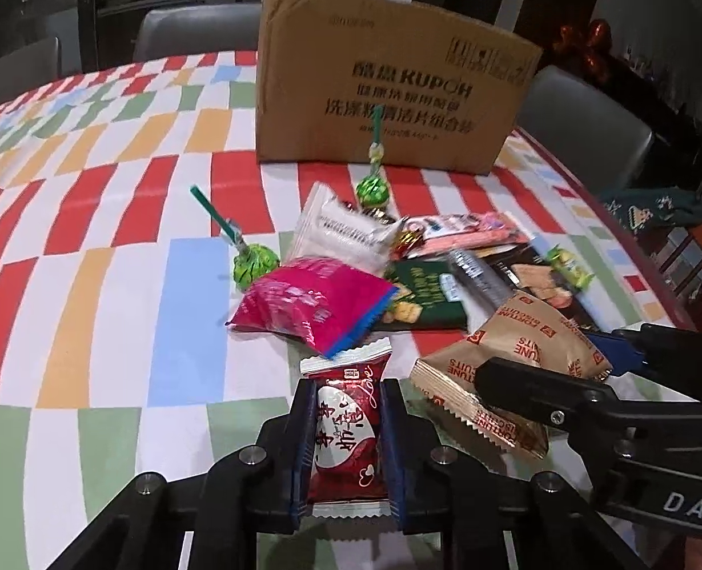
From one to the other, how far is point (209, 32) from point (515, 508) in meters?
0.864

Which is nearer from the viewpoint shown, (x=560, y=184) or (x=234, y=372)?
(x=234, y=372)

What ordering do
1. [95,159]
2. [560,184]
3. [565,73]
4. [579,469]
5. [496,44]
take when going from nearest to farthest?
[579,469]
[496,44]
[95,159]
[560,184]
[565,73]

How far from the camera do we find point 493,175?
1.126ft

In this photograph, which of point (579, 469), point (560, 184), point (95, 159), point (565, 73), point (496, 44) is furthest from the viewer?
point (565, 73)

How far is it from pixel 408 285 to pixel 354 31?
0.179m

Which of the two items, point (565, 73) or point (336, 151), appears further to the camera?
point (565, 73)

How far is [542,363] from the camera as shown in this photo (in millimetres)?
117

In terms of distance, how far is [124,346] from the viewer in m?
0.150

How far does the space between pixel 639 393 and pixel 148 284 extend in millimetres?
338

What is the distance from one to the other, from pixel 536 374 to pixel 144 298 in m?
0.190

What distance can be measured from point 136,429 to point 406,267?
16.8 cm

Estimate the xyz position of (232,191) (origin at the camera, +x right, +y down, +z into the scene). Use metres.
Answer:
(-0.087, -0.070, 0.243)

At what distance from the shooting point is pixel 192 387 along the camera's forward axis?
14.5cm

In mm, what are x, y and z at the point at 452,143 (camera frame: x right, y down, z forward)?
(91, -129, 291)

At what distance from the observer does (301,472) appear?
0.075 meters

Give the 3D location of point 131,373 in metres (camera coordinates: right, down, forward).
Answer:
(-0.106, 0.042, 0.142)

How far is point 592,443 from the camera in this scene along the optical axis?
0.070 m

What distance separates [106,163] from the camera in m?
0.251

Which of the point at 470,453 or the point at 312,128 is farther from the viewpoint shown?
the point at 312,128

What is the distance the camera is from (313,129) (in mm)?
258

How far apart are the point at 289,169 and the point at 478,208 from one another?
164 millimetres

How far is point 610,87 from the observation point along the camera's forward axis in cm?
185.1
